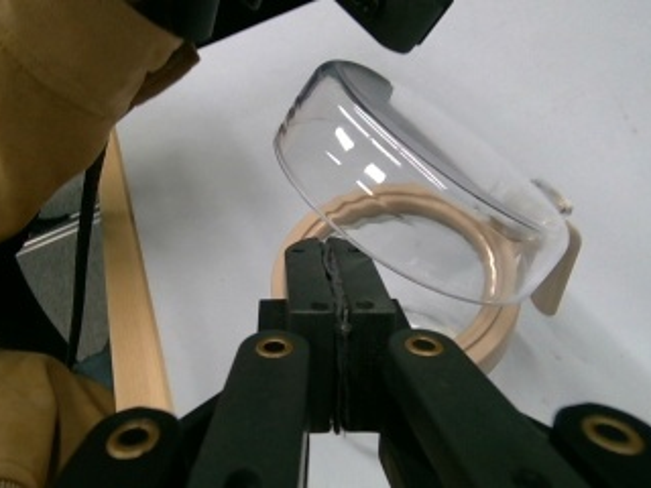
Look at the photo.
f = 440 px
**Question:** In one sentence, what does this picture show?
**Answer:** It shows my dark gripper in front of a clear, curved plastic object and a beige ring on a pale surface, with tan coverings visible at the left.

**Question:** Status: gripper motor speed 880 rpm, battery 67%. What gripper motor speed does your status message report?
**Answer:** 880 rpm

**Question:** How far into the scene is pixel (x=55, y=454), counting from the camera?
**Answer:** About 9.0 inches.

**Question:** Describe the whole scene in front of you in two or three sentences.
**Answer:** A transparent, curved piece of plastic and a beige ring-shaped part sit on a whitish surface just beyond my black gripper fingers. A strip of light wood runs along the left of the surface, with tan coverings beside it. Another dark piece of equipment reaches in at the top.

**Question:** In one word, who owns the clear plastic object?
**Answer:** Unknown

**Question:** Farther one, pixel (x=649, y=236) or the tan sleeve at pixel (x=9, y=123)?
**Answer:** Pixel (x=649, y=236).

